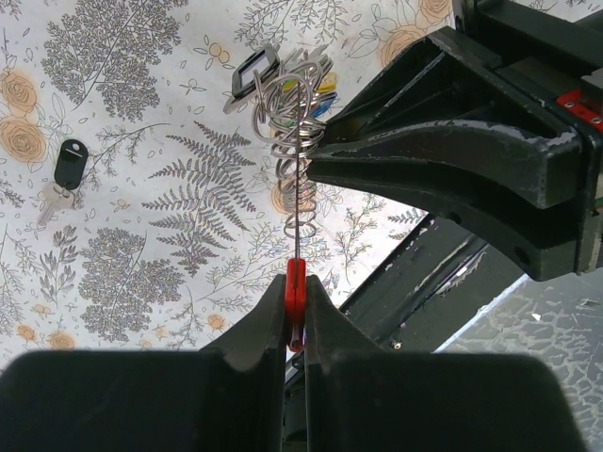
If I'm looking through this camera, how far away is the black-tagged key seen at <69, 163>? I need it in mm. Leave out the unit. 316
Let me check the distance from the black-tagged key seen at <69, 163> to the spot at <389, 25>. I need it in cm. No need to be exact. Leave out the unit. 29
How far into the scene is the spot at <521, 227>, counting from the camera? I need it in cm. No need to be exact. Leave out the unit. 12
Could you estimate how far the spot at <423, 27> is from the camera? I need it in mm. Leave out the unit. 269
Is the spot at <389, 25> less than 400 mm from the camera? yep
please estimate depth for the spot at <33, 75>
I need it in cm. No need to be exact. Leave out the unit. 28
